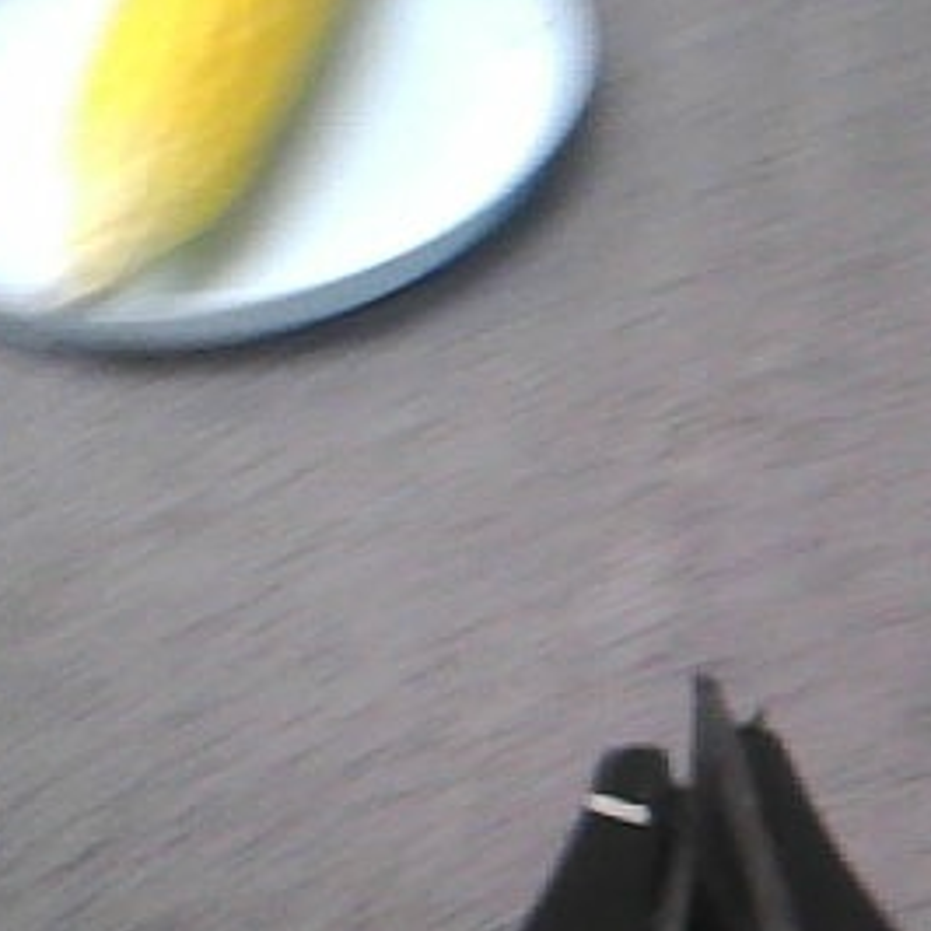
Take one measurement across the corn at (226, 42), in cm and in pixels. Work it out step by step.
Physical size ≈ 5.2 cm
Endpoints: (118, 3), (309, 72)
Size in the image = √((309 - 118)² + (72 - 3)²) = 203 px
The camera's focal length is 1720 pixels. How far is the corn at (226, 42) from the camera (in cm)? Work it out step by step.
Depth = focal length × physical size / size in the image = 1720 × 5.2 / 203 = 44.1 cm
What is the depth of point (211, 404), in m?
0.385
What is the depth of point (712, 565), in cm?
36.0
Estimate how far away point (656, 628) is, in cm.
34.8
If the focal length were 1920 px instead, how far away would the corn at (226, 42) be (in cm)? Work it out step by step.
Depth = focal length × physical size / size in the image = 1920 × 5.2 / 203 = 49.2 cm
